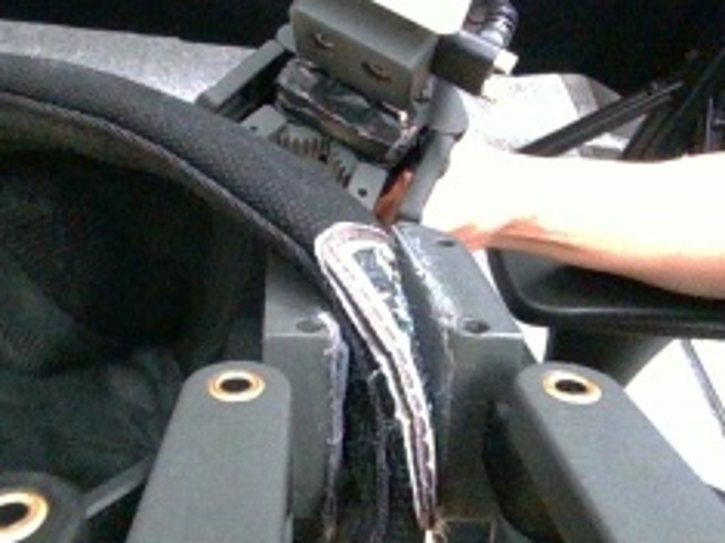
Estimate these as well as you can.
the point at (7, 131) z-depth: 105 millimetres.
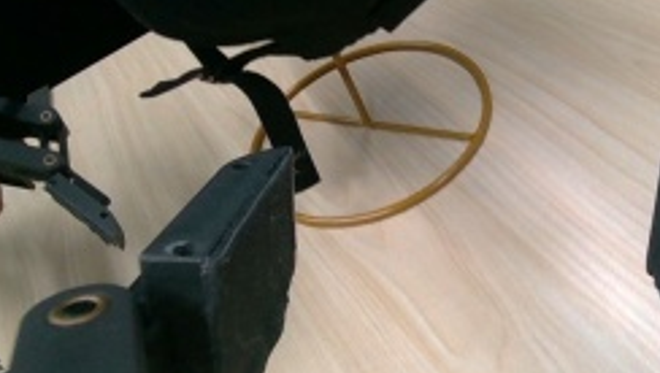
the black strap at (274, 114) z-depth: 296 millimetres.
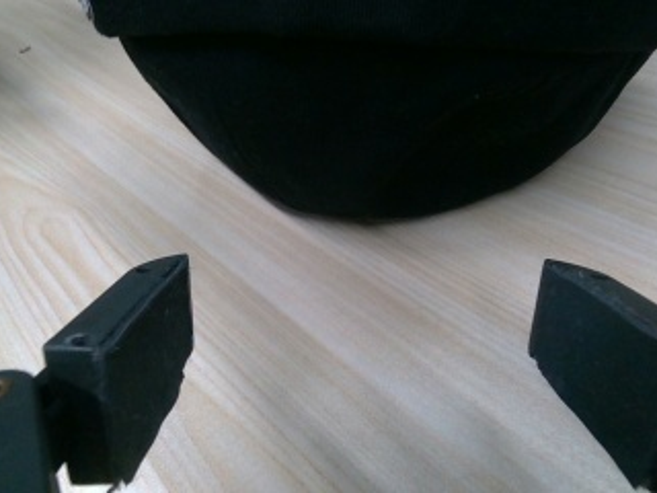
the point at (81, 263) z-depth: 175 millimetres.
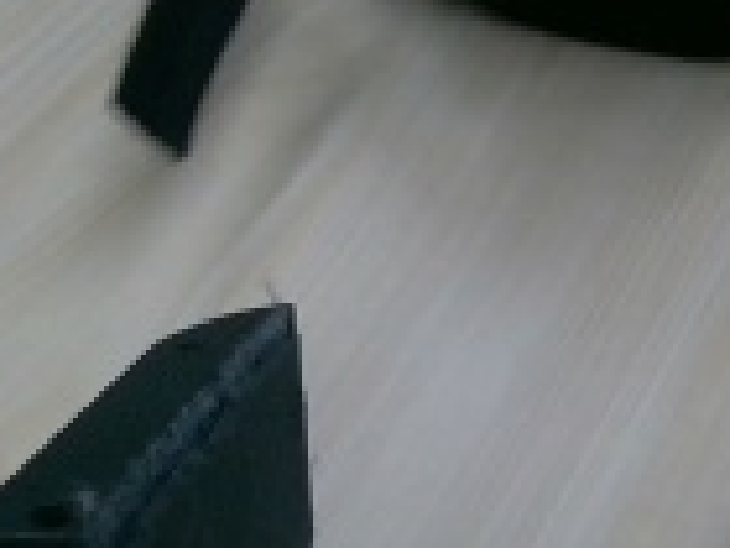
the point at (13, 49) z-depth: 285 millimetres.
